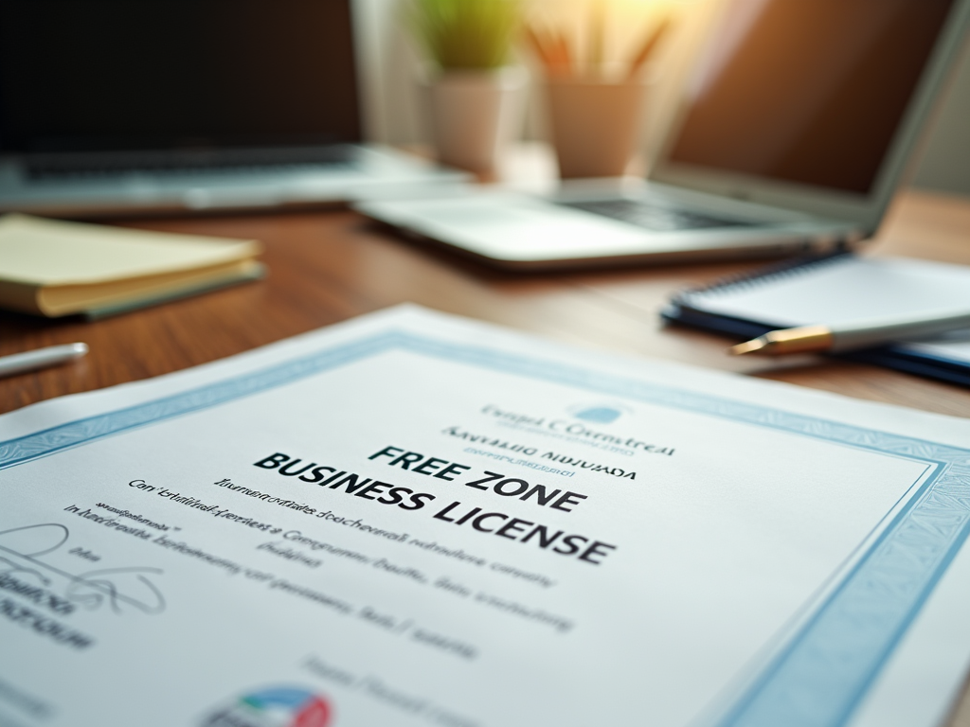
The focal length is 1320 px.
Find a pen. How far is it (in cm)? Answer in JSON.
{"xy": [647, 48], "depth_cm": 107.7}
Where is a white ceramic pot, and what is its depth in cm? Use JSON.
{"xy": [476, 115], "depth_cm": 116.4}
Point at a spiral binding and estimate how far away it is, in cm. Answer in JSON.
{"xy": [763, 275], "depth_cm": 77.9}
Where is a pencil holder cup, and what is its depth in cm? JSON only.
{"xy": [595, 124], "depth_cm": 109.9}
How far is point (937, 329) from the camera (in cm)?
70.8
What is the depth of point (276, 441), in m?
0.622
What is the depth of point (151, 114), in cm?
112.2
